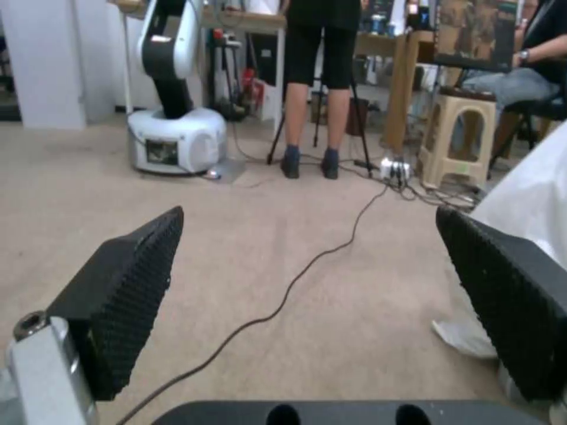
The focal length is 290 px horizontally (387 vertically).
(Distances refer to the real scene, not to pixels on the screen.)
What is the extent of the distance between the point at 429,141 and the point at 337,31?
2.854 ft

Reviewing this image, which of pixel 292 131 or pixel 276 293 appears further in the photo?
pixel 292 131

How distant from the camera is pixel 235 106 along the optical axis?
9.643 feet

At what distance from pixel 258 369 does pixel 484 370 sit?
1.857 feet

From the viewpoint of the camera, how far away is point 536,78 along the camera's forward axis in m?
1.925

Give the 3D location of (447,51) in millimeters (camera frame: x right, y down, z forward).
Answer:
(997, -734, 1757)

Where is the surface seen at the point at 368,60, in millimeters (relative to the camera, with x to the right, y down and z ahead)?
(838, -1141, 2906)

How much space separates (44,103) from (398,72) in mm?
2750

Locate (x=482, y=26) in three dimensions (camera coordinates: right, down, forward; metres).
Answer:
(1.233, -0.867, 1.789)

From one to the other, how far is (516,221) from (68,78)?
2.593m

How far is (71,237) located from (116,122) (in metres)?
1.668

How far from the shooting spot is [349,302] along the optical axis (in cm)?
89.5

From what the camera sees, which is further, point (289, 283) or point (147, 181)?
point (147, 181)

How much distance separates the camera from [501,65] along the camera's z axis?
183.0cm

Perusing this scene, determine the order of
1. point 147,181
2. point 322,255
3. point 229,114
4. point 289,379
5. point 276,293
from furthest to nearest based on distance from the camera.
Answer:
point 229,114 > point 147,181 > point 322,255 > point 276,293 > point 289,379

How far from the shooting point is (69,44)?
1990 mm

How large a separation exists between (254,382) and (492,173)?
2.294m

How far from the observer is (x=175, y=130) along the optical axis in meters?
1.517

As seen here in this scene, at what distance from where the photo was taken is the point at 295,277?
977mm

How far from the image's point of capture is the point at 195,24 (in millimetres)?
1529

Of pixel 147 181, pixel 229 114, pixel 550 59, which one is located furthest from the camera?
pixel 229 114

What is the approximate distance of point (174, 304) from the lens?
0.825 meters

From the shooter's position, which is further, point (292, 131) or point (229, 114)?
point (229, 114)
